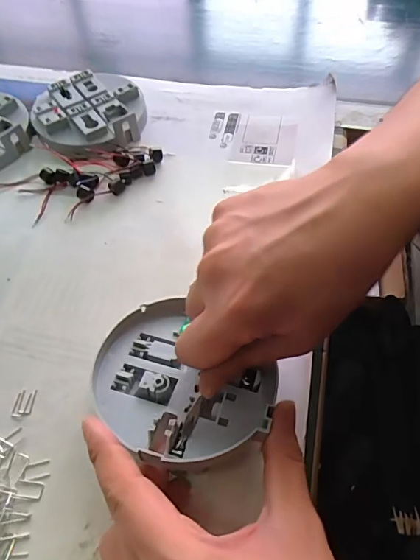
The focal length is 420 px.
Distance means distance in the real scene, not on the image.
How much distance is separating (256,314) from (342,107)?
291 mm

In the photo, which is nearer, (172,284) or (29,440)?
(29,440)

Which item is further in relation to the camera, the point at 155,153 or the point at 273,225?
the point at 155,153

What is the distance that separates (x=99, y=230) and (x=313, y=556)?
0.838 feet

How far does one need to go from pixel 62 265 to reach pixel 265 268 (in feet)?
0.606

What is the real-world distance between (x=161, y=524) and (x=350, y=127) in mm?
355

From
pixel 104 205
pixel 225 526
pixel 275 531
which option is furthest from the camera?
pixel 104 205

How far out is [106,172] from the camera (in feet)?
1.164

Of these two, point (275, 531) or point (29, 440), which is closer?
point (275, 531)

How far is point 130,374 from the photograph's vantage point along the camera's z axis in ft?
0.811

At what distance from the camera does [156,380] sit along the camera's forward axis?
237 millimetres

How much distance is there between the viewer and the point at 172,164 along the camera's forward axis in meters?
0.369

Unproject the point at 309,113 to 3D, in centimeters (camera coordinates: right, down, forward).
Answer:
(9.0, -15.0, 38.0)

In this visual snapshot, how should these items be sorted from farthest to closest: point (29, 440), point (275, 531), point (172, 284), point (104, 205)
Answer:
1. point (104, 205)
2. point (172, 284)
3. point (29, 440)
4. point (275, 531)

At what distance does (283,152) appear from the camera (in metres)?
0.367

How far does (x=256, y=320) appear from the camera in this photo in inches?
7.61

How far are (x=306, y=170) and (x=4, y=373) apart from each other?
10.76 inches

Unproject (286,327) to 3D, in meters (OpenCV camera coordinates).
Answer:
(0.036, 0.023, 0.201)

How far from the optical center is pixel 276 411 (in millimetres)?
223

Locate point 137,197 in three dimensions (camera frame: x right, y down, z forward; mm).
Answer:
(-61, -69, 351)

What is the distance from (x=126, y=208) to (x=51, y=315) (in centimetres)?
10.6

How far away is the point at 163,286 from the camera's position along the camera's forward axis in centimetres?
30.9

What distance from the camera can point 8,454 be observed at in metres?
0.247
